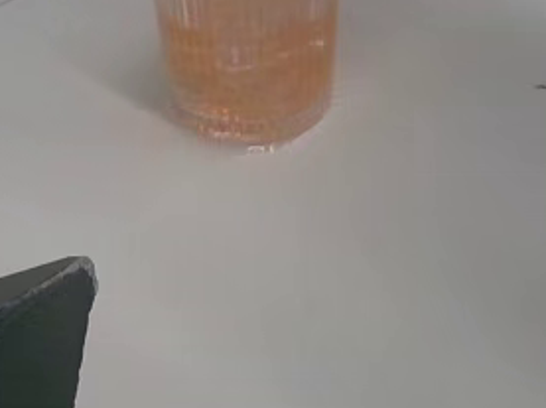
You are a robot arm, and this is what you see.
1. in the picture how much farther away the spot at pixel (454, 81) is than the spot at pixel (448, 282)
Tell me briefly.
Roughly 7.7 cm farther from the camera.
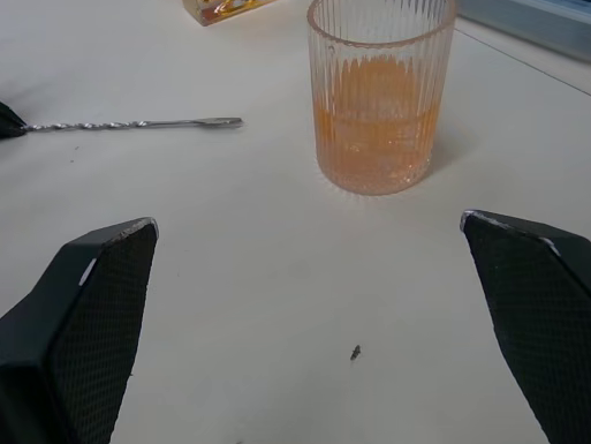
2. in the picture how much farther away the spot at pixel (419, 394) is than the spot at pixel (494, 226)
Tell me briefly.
Roughly 9.2 cm farther from the camera.
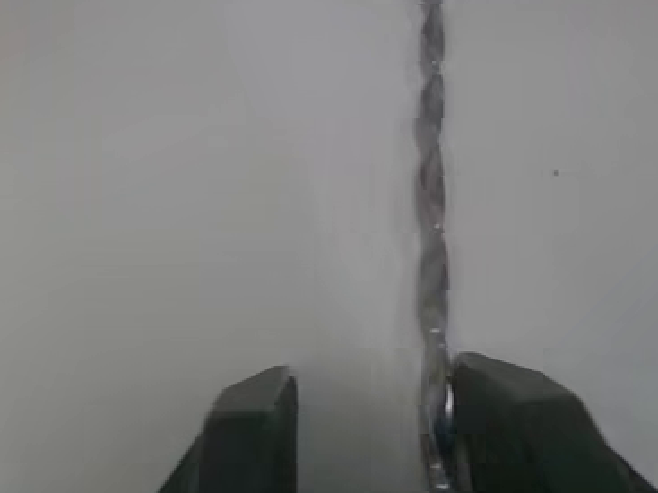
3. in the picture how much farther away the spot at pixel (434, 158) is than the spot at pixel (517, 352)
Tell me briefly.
Roughly 2.3 cm farther from the camera.
